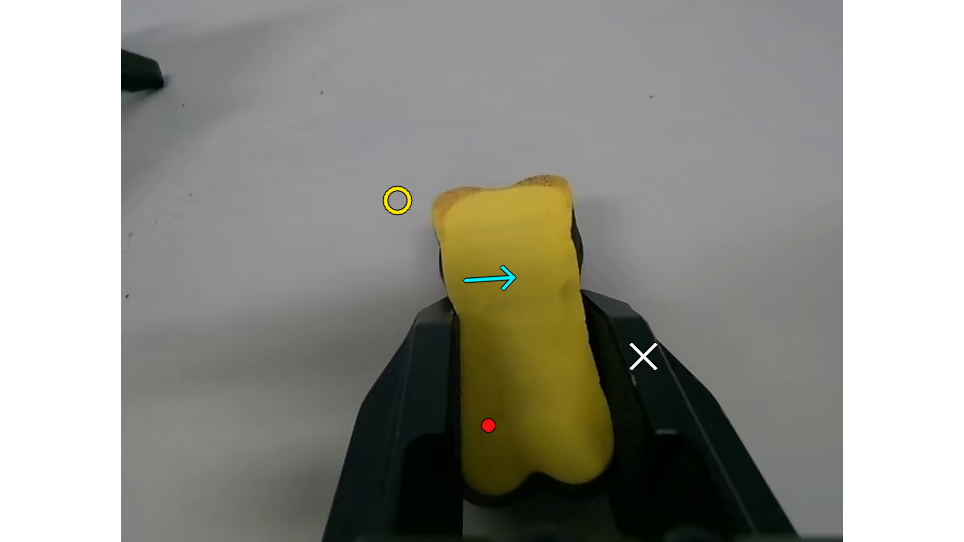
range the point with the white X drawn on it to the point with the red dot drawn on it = 2.9 cm
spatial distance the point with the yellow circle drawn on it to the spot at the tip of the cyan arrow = 6.8 cm
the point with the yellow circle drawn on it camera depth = 14.4 cm
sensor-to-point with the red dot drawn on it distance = 7.9 cm
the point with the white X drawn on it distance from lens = 7.1 cm
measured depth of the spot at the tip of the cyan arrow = 8.9 cm
